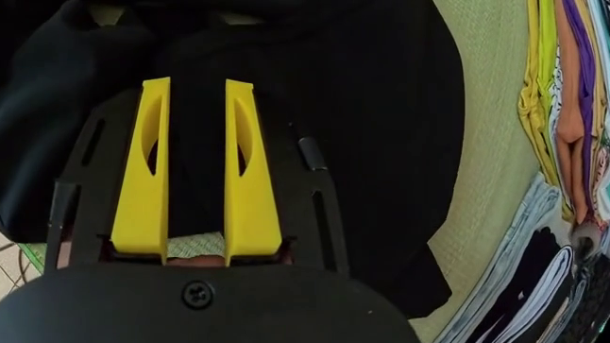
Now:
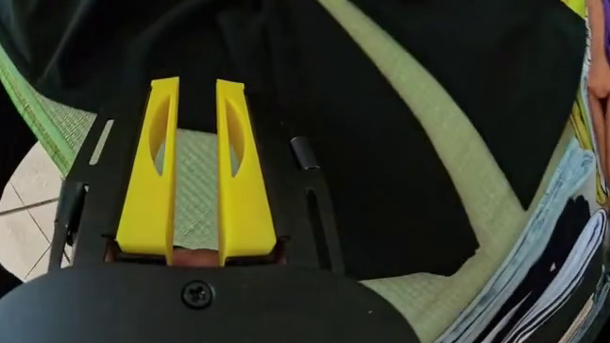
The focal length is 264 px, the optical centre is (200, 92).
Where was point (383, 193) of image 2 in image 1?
[365, 261]
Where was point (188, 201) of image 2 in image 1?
hidden
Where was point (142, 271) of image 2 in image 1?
on the gripper
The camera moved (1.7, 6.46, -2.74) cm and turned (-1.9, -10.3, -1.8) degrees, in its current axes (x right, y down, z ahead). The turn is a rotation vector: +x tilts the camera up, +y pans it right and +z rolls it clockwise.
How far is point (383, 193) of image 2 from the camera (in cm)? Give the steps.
Match in image 1: (365, 261)
Lens distortion: too large to triangulate
Depth: about 18.5 cm
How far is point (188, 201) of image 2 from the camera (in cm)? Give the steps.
Match in image 1: hidden, so can't triangulate
Depth: about 23.4 cm
